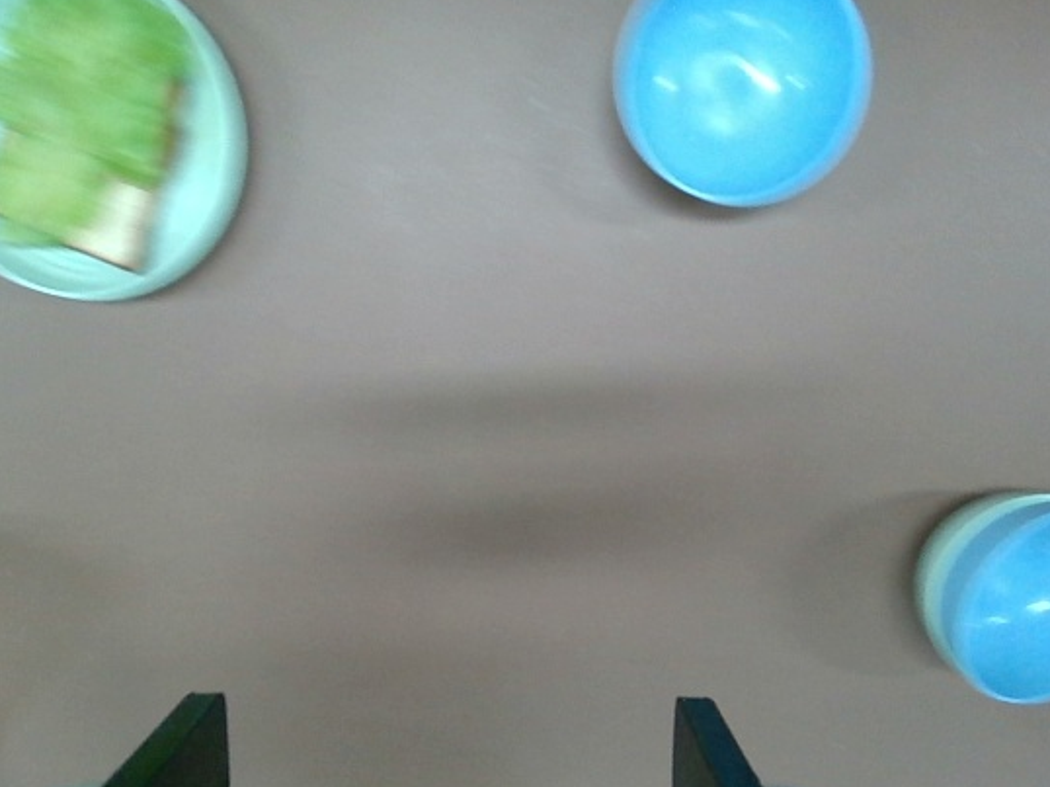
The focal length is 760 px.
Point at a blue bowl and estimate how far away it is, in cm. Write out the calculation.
Pixel: (744, 59)
Edge pixels: (613, 79), (871, 79)
Apparent span = 871 − 613 = 258 px
Actual span ≈ 14.1 cm
Distance = focal length × actual span / apparent span = 760 × 14.1 / 258 = 41.5 cm
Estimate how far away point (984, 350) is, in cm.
49.1
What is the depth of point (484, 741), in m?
0.554
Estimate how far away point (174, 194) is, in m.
0.474
